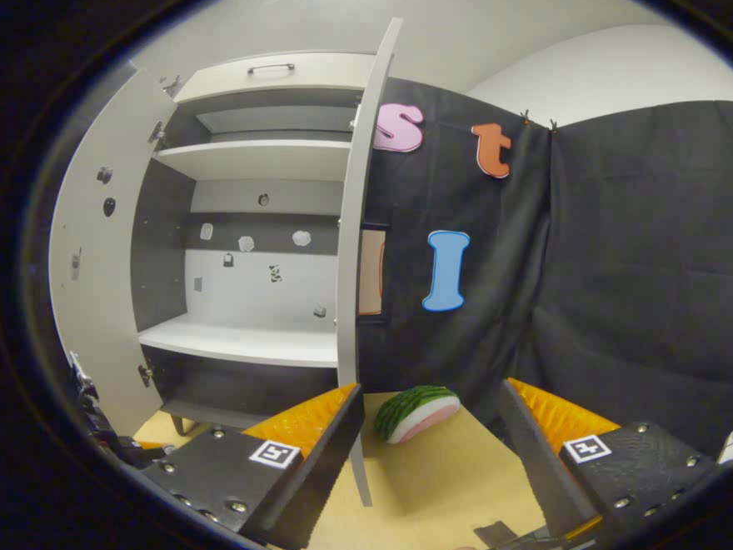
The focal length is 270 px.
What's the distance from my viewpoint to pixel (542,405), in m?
About 0.094m

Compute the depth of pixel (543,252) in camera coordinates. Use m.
About 0.828m

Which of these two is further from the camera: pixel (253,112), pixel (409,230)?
Pixel (409,230)

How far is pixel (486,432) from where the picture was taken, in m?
About 0.673m

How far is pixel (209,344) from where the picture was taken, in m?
About 0.513m

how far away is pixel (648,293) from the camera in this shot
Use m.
About 0.427m

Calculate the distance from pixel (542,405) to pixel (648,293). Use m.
About 0.768m

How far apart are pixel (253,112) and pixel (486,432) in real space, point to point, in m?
About 1.279m

